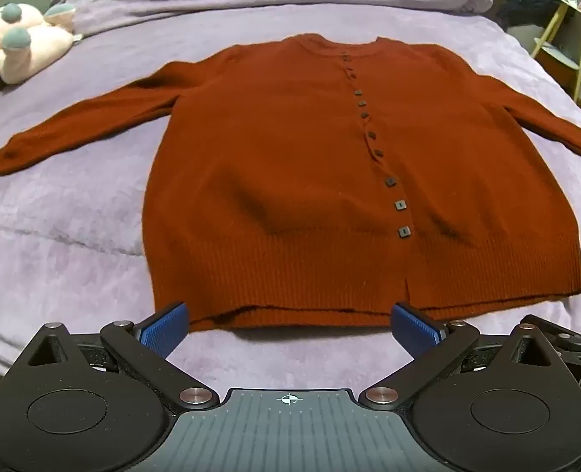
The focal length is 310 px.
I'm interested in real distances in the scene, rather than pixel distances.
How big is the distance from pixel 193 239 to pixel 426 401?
23.1cm

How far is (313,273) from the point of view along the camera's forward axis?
0.810 feet

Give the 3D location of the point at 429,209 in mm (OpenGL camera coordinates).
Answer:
(126, 24, -265)

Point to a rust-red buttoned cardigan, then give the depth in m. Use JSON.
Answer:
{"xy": [287, 169], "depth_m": 0.299}

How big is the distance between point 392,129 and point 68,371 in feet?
1.201

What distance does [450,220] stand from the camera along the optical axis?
0.849 ft

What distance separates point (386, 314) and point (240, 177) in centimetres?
17.2

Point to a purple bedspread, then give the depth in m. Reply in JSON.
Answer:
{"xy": [55, 211], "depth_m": 0.290}

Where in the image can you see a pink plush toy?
(13, 51)

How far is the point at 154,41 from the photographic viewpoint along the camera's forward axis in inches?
22.39

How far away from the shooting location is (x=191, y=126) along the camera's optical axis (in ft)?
1.119

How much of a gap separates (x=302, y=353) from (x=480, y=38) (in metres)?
0.834

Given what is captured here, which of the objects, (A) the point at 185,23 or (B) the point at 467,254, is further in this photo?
(A) the point at 185,23

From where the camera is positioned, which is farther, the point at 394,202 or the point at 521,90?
the point at 521,90

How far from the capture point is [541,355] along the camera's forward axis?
2.62 inches

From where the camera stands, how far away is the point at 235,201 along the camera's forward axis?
0.896ft

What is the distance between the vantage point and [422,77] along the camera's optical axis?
16.44 inches

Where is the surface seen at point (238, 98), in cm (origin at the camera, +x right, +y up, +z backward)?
(-6.7, 17.6, -37.3)

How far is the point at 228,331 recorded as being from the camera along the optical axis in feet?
0.778

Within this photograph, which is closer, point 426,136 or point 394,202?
point 394,202
